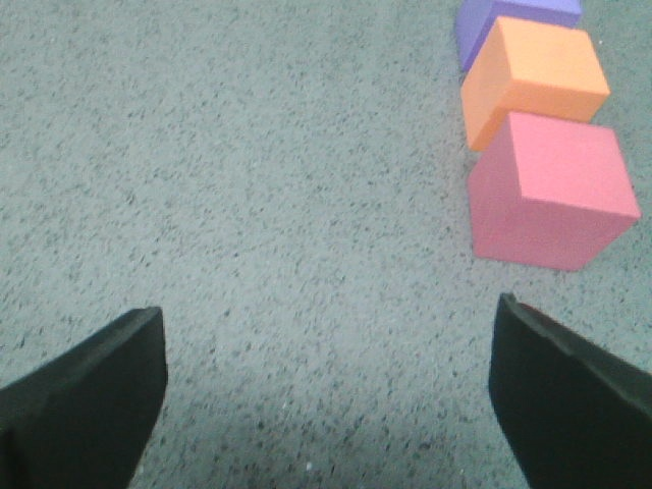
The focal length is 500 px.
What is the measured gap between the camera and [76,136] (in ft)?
0.94

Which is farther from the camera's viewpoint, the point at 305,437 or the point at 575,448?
the point at 305,437

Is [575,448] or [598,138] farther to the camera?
[598,138]

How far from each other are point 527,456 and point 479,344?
0.17 metres

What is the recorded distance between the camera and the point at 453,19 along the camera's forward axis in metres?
0.41

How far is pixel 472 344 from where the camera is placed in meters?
0.25

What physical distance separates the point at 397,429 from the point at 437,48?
28.1 cm

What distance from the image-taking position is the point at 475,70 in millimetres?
337

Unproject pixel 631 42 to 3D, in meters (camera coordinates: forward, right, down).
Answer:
(0.426, 0.257, -0.152)

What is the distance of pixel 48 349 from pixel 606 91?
31.3cm

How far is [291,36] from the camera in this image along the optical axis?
1.195ft

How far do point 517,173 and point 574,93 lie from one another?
0.252 feet

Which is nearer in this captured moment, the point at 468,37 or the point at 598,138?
the point at 598,138

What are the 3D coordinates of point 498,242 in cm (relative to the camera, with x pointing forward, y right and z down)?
(26.7, 9.1, 1.1)

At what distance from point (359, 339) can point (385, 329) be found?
15 mm

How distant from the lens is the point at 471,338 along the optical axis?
0.25m

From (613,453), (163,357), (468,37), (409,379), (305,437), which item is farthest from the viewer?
(468,37)

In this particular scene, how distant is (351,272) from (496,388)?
6.34 inches

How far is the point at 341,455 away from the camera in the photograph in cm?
21.3

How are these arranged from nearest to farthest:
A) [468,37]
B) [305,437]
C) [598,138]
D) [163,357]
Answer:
1. [163,357]
2. [305,437]
3. [598,138]
4. [468,37]

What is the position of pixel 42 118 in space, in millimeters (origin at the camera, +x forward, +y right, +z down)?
(289, -163, -59)

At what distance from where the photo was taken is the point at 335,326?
244 millimetres

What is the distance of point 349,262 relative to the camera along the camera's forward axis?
0.27 m
